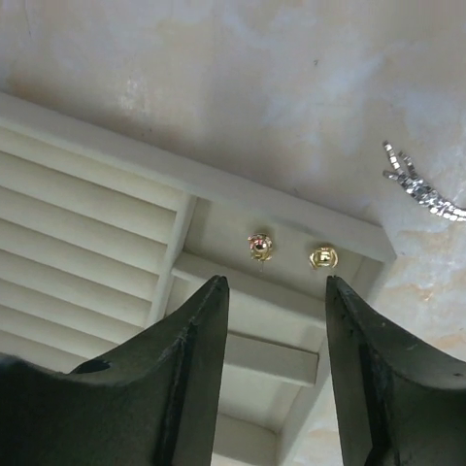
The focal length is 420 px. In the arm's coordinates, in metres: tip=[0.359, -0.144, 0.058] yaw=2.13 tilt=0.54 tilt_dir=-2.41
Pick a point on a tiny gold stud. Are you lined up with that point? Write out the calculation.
Tiny gold stud: pixel (324, 254)
Spot straight below the gripper: (285, 244)
Offset right in the image ≈ 0.018 m
Offset up in the image ≈ -0.002 m
Image right, in the arm's axes = (cos(yaw), sin(yaw)) = (cos(2.13), sin(2.13)) = (-0.531, 0.848)
Image up, in the arm's axes = (-sin(yaw), cos(yaw)) = (-0.848, -0.531)
Move = offset right · image right + offset up · image up = 0.018 · (-0.531, 0.848) + (-0.002) · (-0.848, -0.531) = (-0.008, 0.016) m
New position = tip + move = (0.359, -0.144) + (-0.008, 0.016) = (0.351, -0.128) m
Length of the move = √((-0.008)² + 0.016²) = 0.018 m
Lined up (within 0.02 m)? 0.018 < 0.02, so yes
